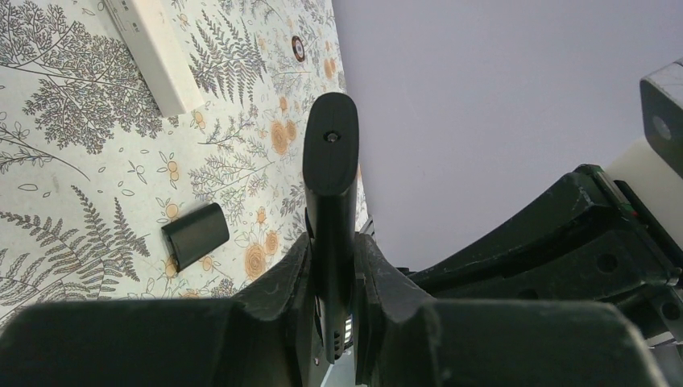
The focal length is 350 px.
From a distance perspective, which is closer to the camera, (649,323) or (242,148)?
(649,323)

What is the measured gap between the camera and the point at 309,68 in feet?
1.94

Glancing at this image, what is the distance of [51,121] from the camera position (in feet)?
0.66

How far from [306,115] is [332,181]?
1.634 feet

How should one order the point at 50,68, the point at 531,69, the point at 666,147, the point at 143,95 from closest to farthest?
the point at 666,147, the point at 50,68, the point at 143,95, the point at 531,69

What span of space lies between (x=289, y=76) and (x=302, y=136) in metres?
0.09

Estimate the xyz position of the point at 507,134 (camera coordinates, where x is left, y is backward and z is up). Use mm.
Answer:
(-354, -744, 136)

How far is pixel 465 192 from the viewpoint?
801mm

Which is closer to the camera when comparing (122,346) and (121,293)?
(122,346)

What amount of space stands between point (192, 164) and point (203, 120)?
0.156 feet

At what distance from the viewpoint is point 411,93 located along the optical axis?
77.9 centimetres

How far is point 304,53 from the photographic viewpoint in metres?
0.58

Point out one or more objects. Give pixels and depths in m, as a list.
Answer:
- black remote control (330,178): 0.084 m

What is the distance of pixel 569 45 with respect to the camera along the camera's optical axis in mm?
672

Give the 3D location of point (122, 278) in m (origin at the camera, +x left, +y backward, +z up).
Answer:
(0.151, -0.235, -0.056)

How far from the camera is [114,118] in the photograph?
24.1 cm

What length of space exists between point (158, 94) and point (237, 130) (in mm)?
113

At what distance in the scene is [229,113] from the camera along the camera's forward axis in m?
0.37
